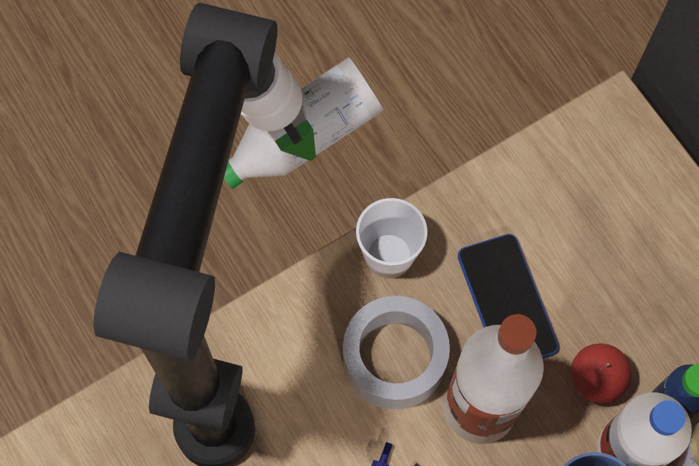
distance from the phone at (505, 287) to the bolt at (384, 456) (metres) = 0.22
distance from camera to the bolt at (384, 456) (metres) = 1.31
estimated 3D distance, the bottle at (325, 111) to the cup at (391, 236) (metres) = 0.17
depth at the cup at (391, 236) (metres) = 1.39
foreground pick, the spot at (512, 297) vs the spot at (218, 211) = spot at (512, 297)
